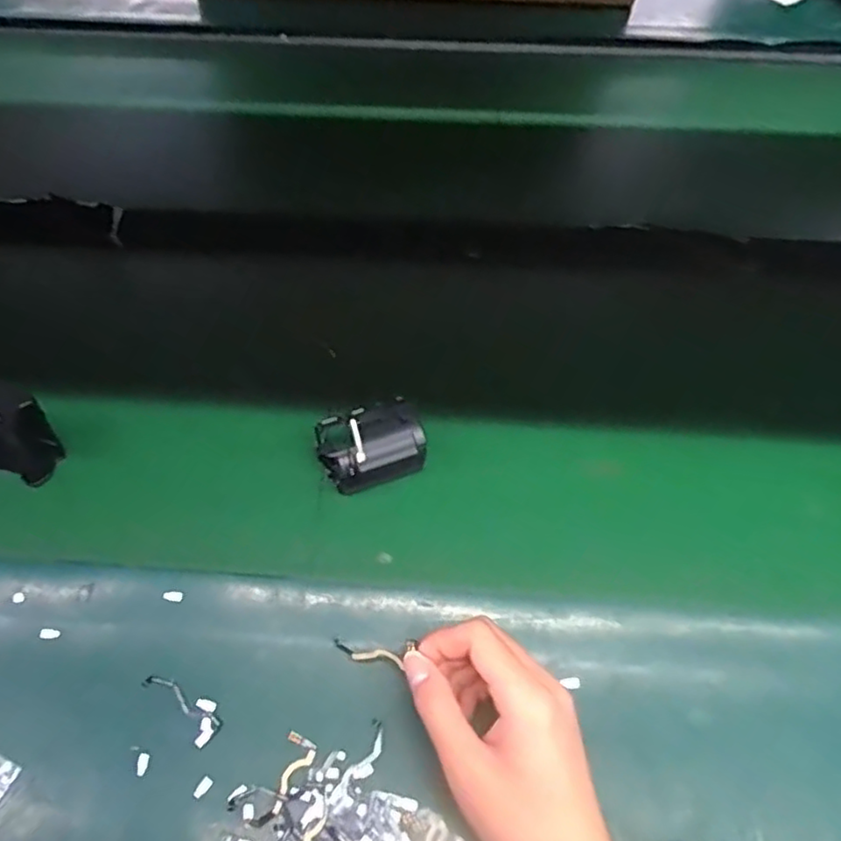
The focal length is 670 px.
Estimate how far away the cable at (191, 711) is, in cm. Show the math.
Edge pixels: (147, 676), (206, 746)
Physical size ≈ 5.3 cm
Size in pixels = √((206 - 147)² + (746 - 676)²) = 92 px
Distance from the camera = focal length × physical size / size in pixels = 670 × 5.3 / 92 = 38.6 cm
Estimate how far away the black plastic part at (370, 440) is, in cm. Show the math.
Edge pixels: (318, 461), (423, 426)
Physical size ≈ 7.4 cm
Size in pixels = √((423 - 318)² + (461 - 426)²) = 111 px
Distance from the camera = focal length × physical size / size in pixels = 670 × 7.4 / 111 = 44.7 cm
